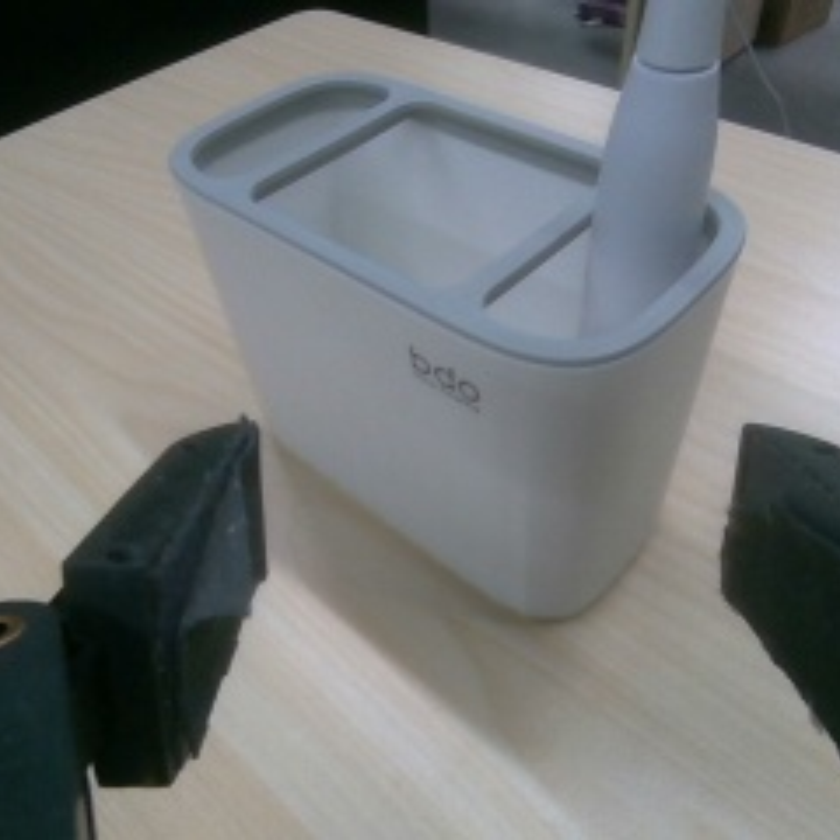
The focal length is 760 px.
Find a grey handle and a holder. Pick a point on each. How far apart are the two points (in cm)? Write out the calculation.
Grey handle: pixel (652, 169), depth ≈ 15.3 cm
Holder: pixel (439, 400), depth ≈ 17.6 cm
Difference in the image plane ≈ 6.3 cm
Depth difference = 17.6 − 15.3 = 2.3 cm
Total distance = √(difference in the image plane² + depth difference²) = √(6.3² + 2.3²) = 6.7 cm
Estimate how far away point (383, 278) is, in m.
0.165
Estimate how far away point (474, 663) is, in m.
0.224
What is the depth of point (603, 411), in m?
0.156
